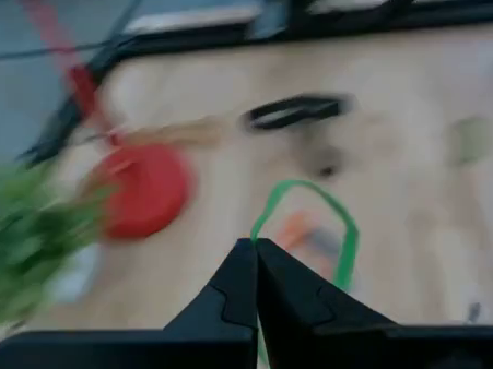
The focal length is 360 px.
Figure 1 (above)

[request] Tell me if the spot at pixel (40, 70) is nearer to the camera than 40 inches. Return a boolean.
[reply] false
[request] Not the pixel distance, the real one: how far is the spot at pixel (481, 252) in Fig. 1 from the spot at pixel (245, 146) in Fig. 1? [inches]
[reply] about 11 inches
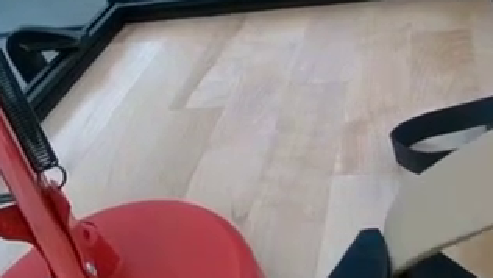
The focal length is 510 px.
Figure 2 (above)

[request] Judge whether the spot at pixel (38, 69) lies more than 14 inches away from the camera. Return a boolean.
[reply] true
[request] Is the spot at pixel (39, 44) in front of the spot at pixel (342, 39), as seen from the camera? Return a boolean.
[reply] false
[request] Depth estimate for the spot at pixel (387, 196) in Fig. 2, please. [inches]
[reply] about 11 inches
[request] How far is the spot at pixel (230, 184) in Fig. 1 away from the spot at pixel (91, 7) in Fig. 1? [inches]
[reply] about 142 inches
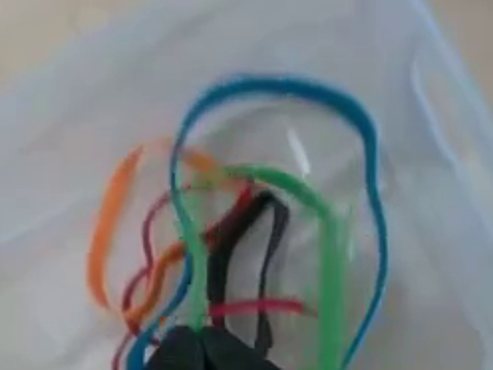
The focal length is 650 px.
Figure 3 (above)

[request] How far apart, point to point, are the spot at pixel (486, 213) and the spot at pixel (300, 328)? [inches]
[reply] about 3 inches
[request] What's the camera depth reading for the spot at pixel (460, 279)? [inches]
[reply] about 9 inches
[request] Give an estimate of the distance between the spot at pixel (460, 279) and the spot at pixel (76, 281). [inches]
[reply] about 5 inches
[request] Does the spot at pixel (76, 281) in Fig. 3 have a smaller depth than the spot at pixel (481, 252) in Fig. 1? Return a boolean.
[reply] true
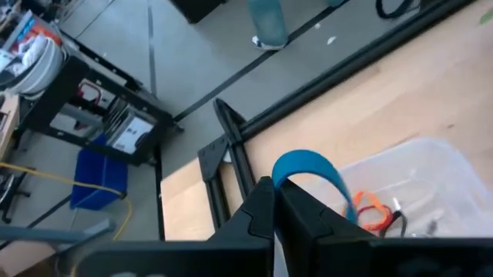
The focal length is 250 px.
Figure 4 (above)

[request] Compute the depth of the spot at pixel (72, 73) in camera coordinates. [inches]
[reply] about 48 inches
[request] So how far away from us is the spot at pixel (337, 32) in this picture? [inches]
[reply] about 57 inches
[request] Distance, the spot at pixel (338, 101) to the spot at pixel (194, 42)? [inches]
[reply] about 82 inches
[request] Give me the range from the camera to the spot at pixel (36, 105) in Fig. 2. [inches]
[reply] about 17 inches
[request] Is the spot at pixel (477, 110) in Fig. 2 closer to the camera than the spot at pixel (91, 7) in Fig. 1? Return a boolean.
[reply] true
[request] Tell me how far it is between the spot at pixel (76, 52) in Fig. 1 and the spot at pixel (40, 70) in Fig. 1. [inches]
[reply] about 13 inches
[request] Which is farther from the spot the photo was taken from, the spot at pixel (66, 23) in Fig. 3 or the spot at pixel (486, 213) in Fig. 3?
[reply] the spot at pixel (66, 23) in Fig. 3
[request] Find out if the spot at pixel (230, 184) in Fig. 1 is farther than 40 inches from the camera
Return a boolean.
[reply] false
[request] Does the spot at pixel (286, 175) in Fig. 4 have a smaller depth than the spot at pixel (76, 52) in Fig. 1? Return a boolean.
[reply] true
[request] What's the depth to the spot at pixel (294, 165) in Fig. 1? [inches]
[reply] about 18 inches
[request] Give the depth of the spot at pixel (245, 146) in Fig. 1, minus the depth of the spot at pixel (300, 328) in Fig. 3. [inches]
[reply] 11 inches
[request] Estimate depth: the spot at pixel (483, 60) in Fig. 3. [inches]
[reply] about 9 inches
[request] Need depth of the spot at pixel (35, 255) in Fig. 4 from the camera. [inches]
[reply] about 69 inches
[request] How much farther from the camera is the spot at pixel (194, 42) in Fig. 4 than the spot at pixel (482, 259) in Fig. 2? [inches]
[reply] 77 inches
